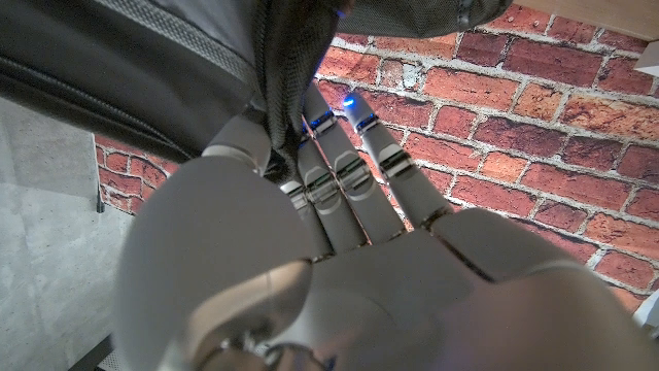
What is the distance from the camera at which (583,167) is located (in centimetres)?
50.9

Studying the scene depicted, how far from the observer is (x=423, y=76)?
0.515 m

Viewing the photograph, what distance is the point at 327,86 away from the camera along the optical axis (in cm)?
57.1

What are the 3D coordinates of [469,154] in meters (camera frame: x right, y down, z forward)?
(0.346, -0.082, 0.548)

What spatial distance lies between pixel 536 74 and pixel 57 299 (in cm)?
158.8

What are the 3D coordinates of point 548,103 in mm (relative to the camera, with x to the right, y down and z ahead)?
(479, -172, 490)

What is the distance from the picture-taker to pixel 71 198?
78.0cm

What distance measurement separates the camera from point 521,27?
45.6cm

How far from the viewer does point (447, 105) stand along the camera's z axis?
524mm

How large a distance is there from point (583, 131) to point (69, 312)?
5.598 ft

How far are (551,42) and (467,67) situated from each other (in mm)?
152

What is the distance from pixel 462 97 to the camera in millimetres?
511

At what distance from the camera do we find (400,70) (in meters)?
0.521

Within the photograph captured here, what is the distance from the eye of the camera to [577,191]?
0.524 metres

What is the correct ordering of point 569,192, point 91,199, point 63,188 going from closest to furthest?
point 569,192, point 63,188, point 91,199

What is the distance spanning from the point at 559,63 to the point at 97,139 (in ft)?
4.261

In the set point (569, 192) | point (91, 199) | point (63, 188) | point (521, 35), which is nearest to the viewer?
point (521, 35)

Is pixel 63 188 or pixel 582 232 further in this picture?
pixel 63 188

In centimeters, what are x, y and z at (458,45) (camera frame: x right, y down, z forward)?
(28.5, -28.3, 48.6)

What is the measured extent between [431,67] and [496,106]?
163 millimetres

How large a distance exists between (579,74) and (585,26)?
0.261ft

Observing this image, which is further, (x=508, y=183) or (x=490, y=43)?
(x=508, y=183)
